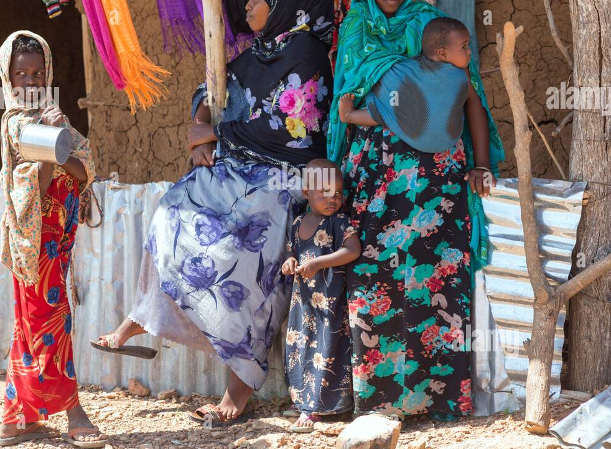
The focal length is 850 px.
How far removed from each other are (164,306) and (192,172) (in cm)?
63

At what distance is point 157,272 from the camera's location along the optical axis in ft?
12.3

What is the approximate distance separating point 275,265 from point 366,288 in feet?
1.49

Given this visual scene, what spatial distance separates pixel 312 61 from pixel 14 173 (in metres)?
1.35

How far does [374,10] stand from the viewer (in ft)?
11.7

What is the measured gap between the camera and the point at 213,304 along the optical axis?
365 cm

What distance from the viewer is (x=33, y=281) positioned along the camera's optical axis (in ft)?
10.7

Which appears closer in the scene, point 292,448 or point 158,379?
point 292,448

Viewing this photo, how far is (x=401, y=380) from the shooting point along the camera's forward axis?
3494 mm

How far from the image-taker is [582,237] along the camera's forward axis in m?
3.47

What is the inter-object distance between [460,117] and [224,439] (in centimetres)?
162

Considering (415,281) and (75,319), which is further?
(75,319)

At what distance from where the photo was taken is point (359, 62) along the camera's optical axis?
11.8 feet

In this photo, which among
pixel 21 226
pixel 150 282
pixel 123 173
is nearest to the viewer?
pixel 21 226

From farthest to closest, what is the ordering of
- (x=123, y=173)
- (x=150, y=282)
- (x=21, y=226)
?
(x=123, y=173)
(x=150, y=282)
(x=21, y=226)

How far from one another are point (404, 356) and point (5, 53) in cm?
197

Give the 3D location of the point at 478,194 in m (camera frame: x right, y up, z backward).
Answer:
(0.71, 0.12, -3.52)

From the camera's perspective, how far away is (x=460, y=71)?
3416mm

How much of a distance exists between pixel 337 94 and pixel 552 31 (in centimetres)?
97

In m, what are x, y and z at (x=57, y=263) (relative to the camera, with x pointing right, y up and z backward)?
(-0.98, -0.16, -3.37)

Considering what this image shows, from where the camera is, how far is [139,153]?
588 centimetres

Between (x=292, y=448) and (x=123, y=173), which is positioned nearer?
(x=292, y=448)

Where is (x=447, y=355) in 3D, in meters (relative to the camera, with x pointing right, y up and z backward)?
(0.58, -0.54, -3.51)
